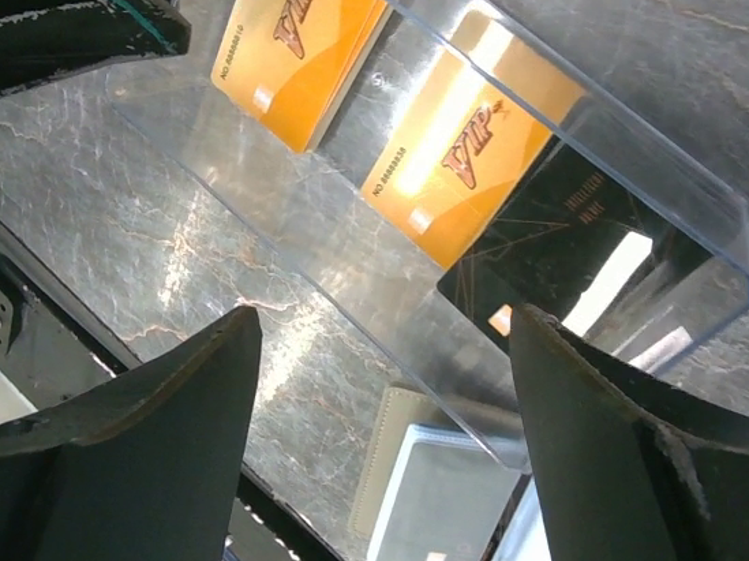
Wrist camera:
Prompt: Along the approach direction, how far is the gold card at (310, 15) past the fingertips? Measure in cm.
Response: 12.1

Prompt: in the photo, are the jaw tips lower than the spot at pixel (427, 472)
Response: no

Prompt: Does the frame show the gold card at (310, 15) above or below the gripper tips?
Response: above

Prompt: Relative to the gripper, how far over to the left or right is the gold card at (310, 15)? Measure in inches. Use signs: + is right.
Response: -1.1

